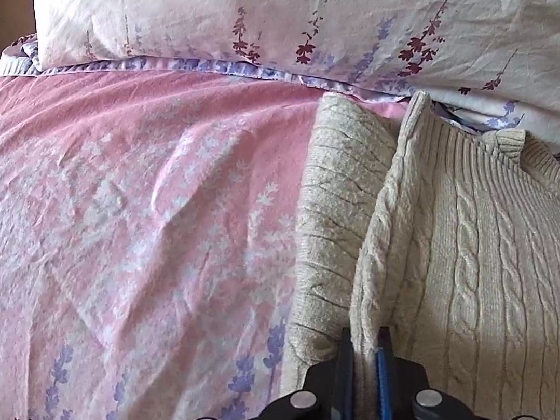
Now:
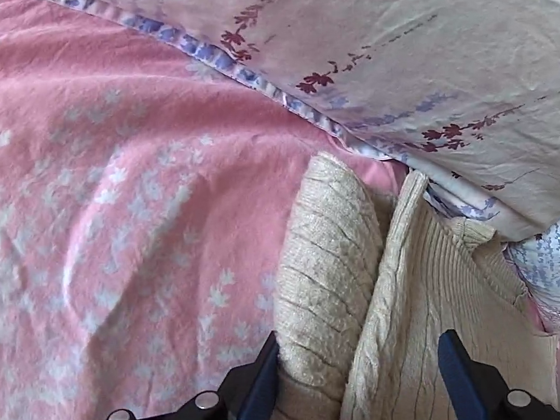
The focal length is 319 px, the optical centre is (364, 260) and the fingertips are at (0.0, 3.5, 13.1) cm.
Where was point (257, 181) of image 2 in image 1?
[290, 130]
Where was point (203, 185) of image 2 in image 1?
[247, 135]
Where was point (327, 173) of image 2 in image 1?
[327, 102]
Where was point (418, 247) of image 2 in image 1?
[438, 149]
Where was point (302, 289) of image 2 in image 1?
[315, 175]
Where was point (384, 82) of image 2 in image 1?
[343, 30]
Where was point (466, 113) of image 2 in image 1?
[414, 25]
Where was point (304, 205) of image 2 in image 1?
[316, 127]
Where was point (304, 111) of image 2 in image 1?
[319, 83]
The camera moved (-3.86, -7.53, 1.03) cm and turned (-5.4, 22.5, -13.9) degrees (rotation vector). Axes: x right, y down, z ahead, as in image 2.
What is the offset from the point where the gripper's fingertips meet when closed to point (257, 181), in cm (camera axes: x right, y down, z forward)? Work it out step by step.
Match in image 1: (290, 130)
Lens distortion: too large to triangulate
Depth ≈ 13.2 cm
Right of the camera ≈ -4.7 cm
Down from the camera ≈ -3.4 cm
Offset = (right, down, depth) - fingertips = (-4.7, -3.4, 13.2) - (0.0, 3.5, 13.1) = (-4.7, -6.9, 0.1) cm
Would the fingertips close on that exact spot? no
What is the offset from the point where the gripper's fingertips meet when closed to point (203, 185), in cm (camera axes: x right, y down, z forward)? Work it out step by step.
Match in image 1: (247, 135)
Lens distortion: too large to triangulate
Depth ≈ 11.1 cm
Right of the camera ≈ -6.3 cm
Down from the camera ≈ -2.9 cm
Offset = (right, down, depth) - fingertips = (-6.3, -2.9, 11.1) - (0.0, 3.5, 13.1) = (-6.3, -6.4, -2.0) cm
Would the fingertips close on that exact spot? no
